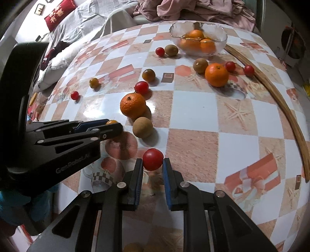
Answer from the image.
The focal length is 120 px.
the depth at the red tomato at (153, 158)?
115 mm
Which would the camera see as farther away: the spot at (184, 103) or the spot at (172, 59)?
the spot at (172, 59)
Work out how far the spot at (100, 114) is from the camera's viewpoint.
198 mm
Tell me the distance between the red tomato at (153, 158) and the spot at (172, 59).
198 mm
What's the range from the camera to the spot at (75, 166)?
71 mm
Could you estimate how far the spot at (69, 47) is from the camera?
896 mm
